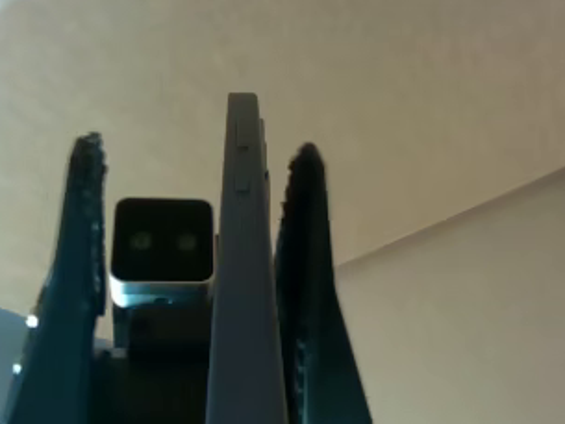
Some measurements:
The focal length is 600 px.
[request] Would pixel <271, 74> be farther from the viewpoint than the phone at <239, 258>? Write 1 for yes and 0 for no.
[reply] 1
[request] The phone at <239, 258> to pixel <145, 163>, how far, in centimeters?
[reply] 50.5 cm
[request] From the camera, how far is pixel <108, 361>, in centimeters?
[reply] 19.5 cm
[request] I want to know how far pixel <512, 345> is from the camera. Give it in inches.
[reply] 35.6 in
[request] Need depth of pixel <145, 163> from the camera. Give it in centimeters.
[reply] 58.7 cm
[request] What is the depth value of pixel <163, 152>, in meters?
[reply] 0.581 m
